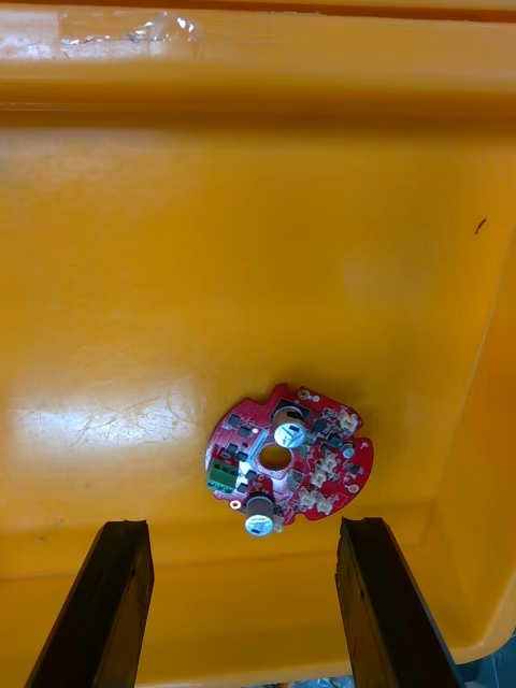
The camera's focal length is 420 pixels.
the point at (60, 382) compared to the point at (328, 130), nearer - the point at (328, 130)
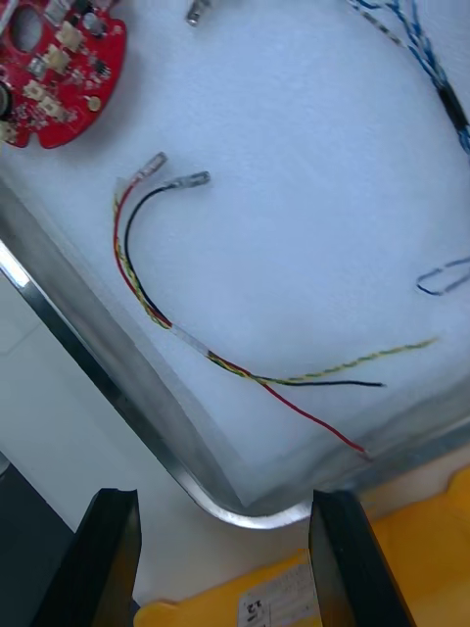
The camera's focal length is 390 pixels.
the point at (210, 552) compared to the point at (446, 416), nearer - the point at (446, 416)
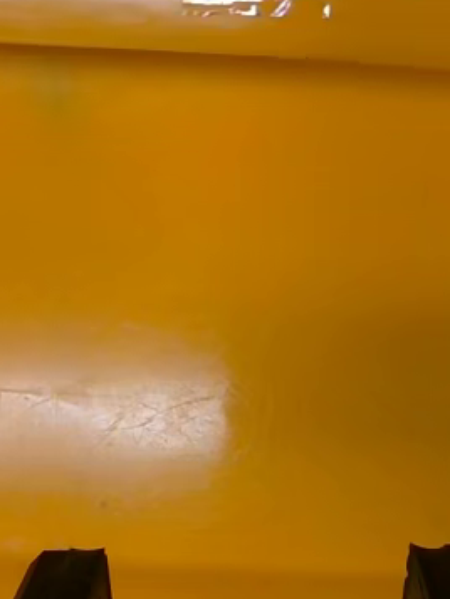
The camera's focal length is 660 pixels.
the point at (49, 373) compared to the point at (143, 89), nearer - the point at (143, 89)
